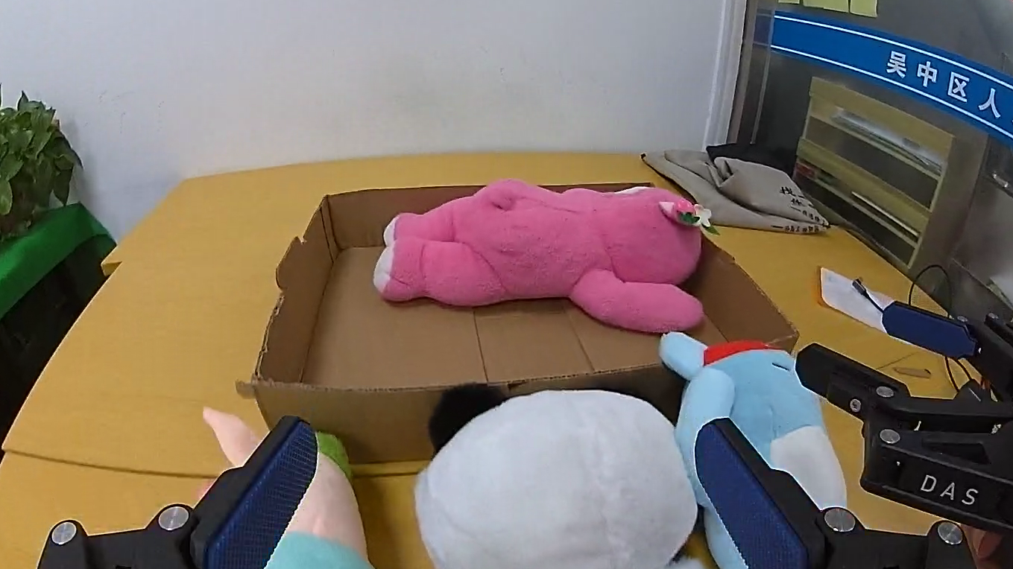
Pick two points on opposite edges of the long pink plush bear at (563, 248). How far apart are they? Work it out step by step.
Real span ≈ 35.4 cm
Opposite edges: (387, 227), (695, 265)
Span in the image = √((695 − 387)² + (265 − 227)²) = 310 px
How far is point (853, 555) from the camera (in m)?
0.051
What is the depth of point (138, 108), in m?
0.723
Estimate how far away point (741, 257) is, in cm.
63.5
